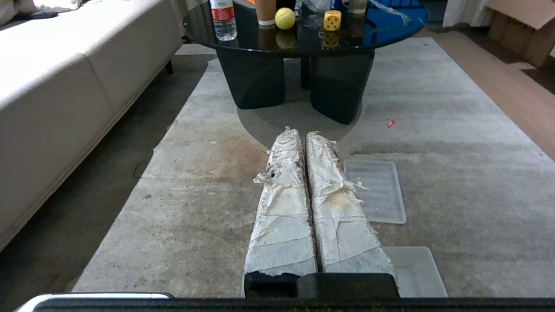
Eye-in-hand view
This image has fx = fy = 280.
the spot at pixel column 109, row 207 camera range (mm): 965
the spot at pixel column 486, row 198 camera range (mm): 903
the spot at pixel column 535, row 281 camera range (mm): 703
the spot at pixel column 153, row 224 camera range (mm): 899
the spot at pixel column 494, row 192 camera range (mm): 919
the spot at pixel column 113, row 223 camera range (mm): 911
